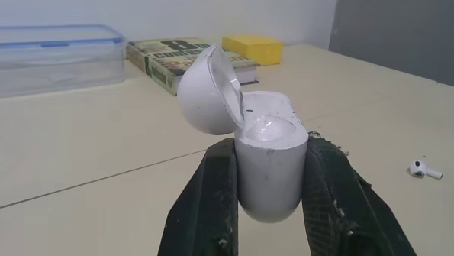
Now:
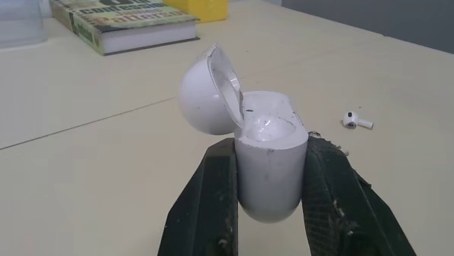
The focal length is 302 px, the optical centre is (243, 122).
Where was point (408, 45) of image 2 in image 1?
out of view
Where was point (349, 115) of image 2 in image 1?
[417, 164]
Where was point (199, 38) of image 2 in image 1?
[258, 81]
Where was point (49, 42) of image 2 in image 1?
[127, 82]
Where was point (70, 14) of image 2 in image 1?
[146, 57]
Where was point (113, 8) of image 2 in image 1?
[181, 53]
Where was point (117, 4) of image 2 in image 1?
[184, 49]
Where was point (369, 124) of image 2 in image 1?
[438, 175]
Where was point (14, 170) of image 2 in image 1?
[113, 198]
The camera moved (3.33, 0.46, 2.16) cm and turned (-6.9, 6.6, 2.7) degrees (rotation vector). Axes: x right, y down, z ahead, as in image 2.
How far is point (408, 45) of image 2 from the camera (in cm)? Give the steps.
Match in image 1: out of view, so can't triangulate
Depth by eye ≈ 59.6 cm
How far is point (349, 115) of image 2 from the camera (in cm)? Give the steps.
Match in image 1: (417, 164)
Lens distortion: small
With the camera's turn undone = (417, 164) rotated by (6.9, -6.6, -2.7) degrees = (373, 119)
Disparity in x = 373 - 349 = 24 px
Pixels from centre = 373 - 243 = 130 px
Depth = (focal length * move right - pixels from centre * move ahead) / disparity = (302 * 3.33 - 130 * 2.16) / 24 = (1005.66 - 280.8) / 24 = 724.86 / 24 = 30.2 cm
